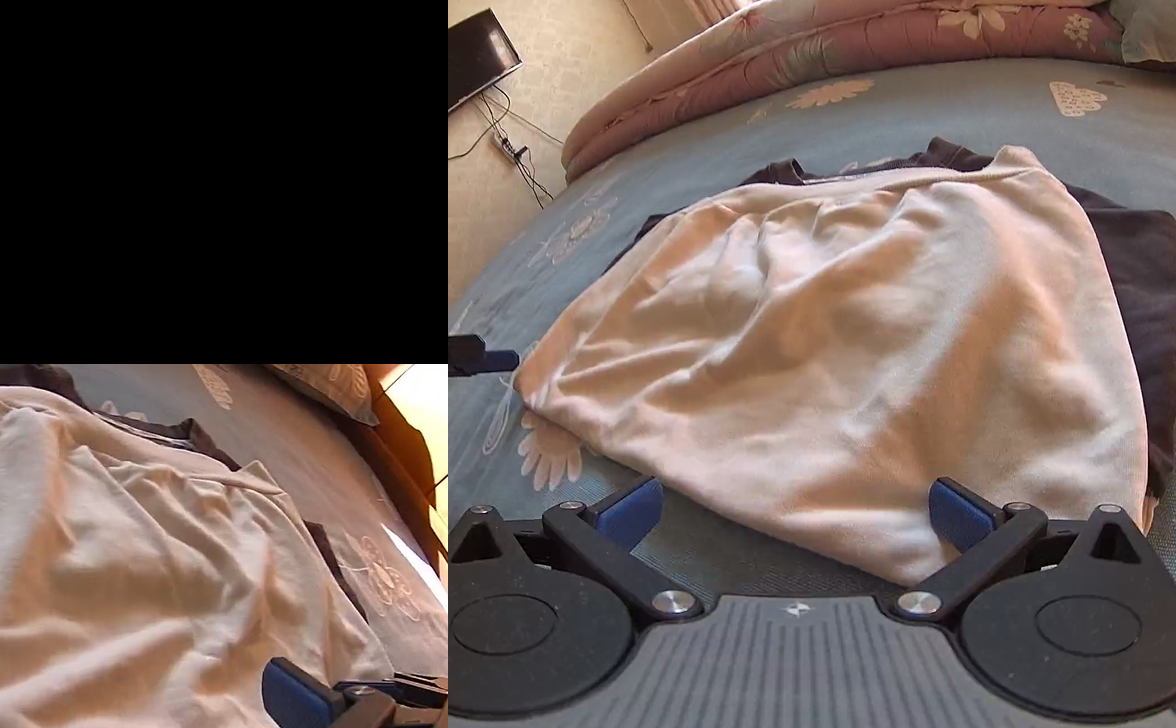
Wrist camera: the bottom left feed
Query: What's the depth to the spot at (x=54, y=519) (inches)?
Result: Its depth is about 8.7 inches.
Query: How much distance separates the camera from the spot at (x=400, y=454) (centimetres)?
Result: Maybe 103.2 centimetres.
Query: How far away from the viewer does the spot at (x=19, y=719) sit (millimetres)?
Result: Maybe 153 millimetres.
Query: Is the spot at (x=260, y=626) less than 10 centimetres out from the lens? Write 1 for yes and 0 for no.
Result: 0
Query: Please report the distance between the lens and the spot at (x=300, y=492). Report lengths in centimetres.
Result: I'd estimate 60.6 centimetres.
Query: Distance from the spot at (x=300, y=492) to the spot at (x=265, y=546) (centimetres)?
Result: Just about 29.1 centimetres.
